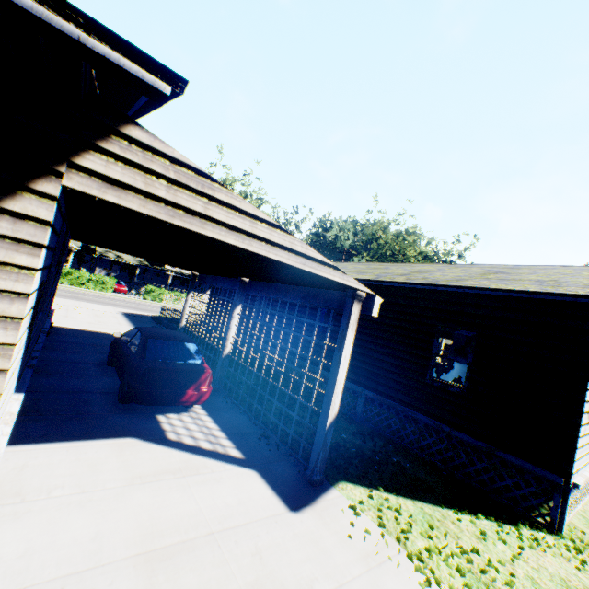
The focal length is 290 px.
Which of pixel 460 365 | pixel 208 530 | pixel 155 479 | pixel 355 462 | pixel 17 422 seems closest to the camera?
pixel 208 530

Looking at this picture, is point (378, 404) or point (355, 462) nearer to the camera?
point (355, 462)

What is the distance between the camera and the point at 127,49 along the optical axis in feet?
6.28

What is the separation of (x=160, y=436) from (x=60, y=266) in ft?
17.0

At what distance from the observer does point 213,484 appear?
4.80m

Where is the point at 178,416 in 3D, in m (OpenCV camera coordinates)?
(-2.74, 2.87, 6.94)

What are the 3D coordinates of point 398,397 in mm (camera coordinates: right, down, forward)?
(3068, 3041, 8727)

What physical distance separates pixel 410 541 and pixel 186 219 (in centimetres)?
573

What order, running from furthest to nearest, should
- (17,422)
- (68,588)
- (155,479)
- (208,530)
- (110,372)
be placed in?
1. (110,372)
2. (17,422)
3. (155,479)
4. (208,530)
5. (68,588)

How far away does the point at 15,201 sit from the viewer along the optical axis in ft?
8.53

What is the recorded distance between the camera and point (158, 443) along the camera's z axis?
5.62 meters

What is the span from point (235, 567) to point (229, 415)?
4390 mm

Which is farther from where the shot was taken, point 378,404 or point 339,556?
point 378,404

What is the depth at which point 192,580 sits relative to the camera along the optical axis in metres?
3.16

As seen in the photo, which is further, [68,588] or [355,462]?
[355,462]

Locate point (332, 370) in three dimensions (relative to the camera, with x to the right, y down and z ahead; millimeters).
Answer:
(732, 1454, 5641)

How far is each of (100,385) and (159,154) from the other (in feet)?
22.7

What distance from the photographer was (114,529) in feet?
11.6

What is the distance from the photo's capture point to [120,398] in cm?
696

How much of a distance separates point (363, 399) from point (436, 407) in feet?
7.89

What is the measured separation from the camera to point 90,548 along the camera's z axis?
325 cm

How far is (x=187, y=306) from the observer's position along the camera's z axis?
13.2 meters

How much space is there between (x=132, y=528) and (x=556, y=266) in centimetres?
1373
